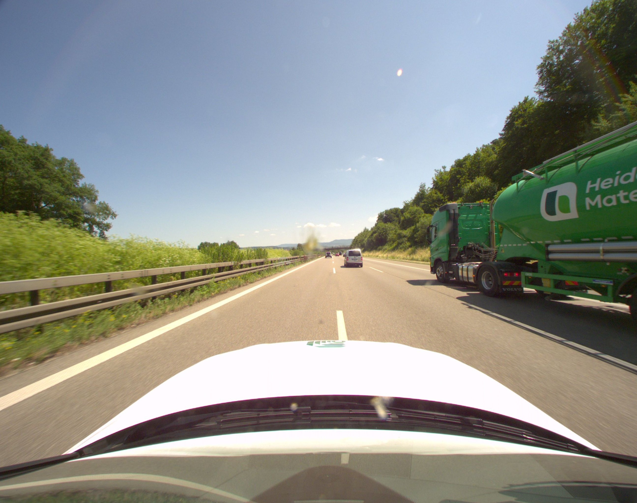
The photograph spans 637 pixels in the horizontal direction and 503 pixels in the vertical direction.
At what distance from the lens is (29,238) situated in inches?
175

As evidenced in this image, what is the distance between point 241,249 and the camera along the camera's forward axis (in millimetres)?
14563

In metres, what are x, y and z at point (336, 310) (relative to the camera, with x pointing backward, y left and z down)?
(-6.22, -0.35, 1.55)

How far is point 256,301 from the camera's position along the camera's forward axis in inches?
299

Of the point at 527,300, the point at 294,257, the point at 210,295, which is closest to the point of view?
the point at 527,300

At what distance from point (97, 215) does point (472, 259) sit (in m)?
71.9

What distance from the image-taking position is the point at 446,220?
1109 cm

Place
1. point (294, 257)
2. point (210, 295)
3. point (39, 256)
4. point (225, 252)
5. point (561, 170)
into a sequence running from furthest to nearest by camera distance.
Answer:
point (294, 257)
point (225, 252)
point (210, 295)
point (561, 170)
point (39, 256)

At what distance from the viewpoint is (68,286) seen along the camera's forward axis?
4.45m

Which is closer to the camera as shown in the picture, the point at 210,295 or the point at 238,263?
the point at 210,295

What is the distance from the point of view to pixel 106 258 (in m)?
5.66

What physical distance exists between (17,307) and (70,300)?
4.99 ft

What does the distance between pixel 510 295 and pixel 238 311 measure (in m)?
7.84

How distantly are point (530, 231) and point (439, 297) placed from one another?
329 cm

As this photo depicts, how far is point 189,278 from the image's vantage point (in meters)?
7.92

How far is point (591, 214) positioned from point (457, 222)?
16.9 ft

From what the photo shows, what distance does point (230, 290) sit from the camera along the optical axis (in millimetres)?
9846

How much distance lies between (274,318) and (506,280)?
22.7 ft

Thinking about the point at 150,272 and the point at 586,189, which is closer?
the point at 586,189

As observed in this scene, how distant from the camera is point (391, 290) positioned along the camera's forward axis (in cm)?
944

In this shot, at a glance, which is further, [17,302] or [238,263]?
[238,263]

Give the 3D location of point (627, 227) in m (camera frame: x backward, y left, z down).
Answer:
(-4.37, -5.58, -0.41)

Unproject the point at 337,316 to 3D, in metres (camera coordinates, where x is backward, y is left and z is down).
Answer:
(-5.59, -0.33, 1.54)
